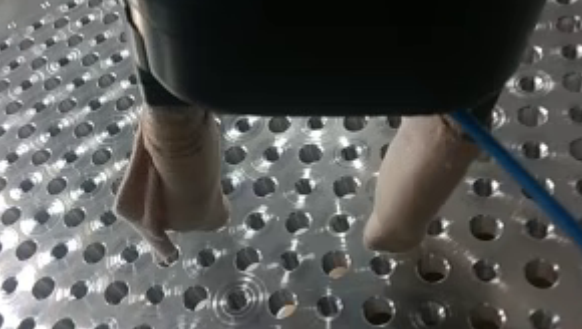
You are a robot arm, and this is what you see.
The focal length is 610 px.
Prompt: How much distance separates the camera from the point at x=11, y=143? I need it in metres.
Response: 0.255 m

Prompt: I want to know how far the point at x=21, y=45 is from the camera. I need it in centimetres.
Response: 30.1 cm

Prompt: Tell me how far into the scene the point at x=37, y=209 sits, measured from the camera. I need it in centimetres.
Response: 22.8 cm

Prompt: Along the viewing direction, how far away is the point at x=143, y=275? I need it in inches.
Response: 7.8 in

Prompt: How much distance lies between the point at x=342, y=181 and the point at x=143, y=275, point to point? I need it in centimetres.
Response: 7.3 cm

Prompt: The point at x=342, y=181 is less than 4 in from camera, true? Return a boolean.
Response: false

